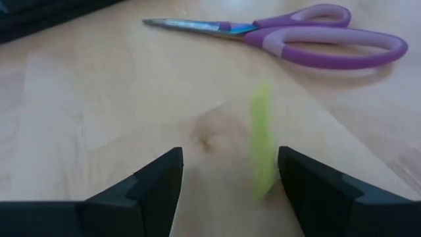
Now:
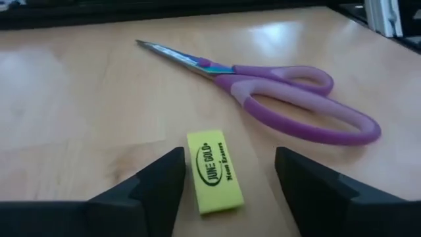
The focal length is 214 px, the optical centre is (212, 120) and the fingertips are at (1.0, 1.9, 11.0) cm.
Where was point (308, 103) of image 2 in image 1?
[335, 37]
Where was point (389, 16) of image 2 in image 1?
out of view
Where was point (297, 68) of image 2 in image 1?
[312, 8]
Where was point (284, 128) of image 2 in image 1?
[326, 65]
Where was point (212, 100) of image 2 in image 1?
[247, 58]
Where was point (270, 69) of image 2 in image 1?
[289, 16]
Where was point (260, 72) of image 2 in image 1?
[281, 21]
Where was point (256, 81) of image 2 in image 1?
[284, 30]
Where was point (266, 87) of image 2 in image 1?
[295, 34]
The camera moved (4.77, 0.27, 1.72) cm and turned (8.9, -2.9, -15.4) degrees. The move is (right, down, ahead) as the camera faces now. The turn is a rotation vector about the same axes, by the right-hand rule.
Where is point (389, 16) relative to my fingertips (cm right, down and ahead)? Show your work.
In image 1: out of view, so can't triangulate
Depth by eye: about 22.1 cm
Right of the camera: about 18.5 cm
Down from the camera: about -10.9 cm
From the fingertips = (right, down, depth) - fingertips = (18.5, -10.9, 22.1) - (1.0, 1.9, 11.0) = (17.5, -12.8, 11.1) cm
Between the fingers? no
